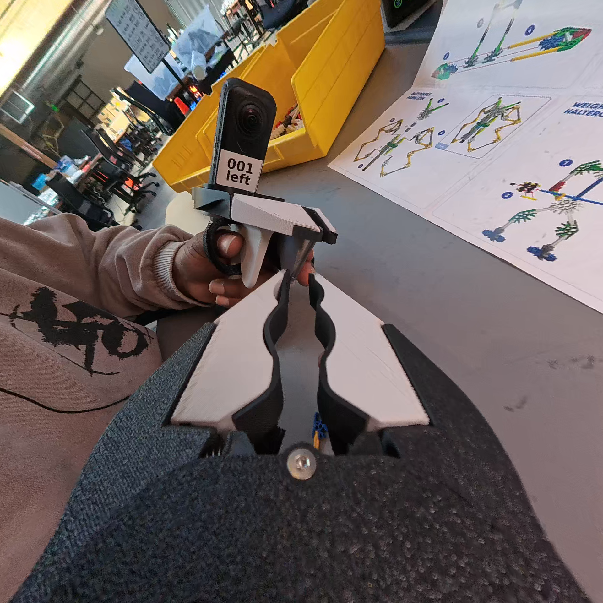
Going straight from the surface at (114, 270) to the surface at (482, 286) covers forty-two centimetres.
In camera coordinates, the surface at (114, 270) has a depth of thirty-five centimetres.
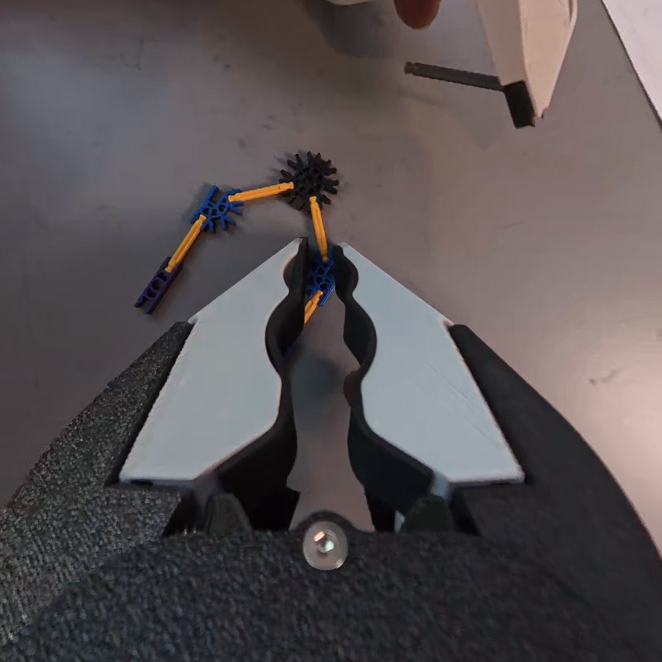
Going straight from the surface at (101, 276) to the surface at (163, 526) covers twelve centimetres.
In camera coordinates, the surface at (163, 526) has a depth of six centimetres.
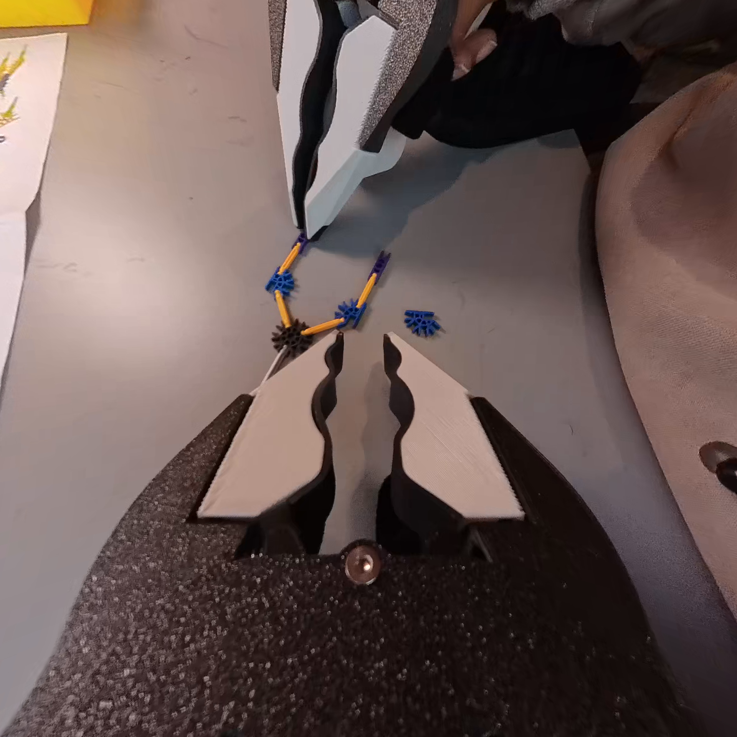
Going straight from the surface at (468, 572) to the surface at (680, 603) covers eighteen centimetres.
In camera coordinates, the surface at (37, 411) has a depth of sixteen centimetres.
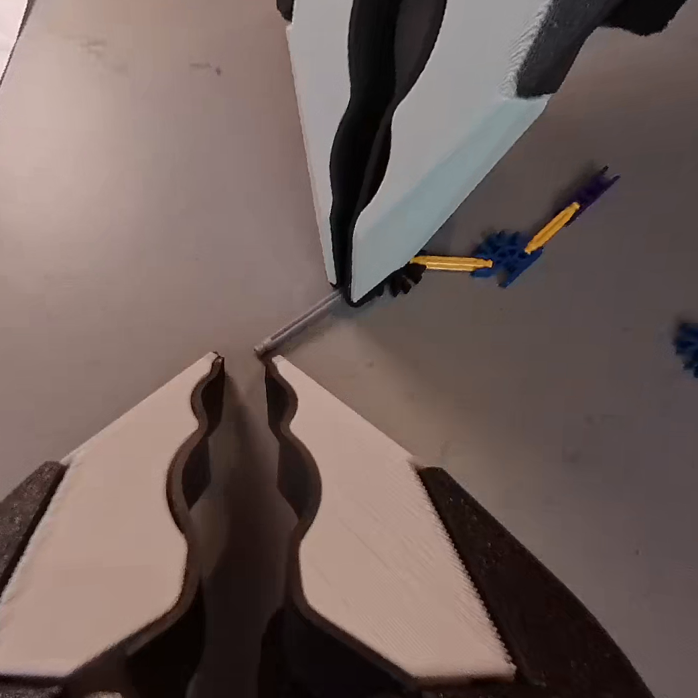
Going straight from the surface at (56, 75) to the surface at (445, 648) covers twenty centimetres.
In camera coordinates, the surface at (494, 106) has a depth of twelve centimetres.
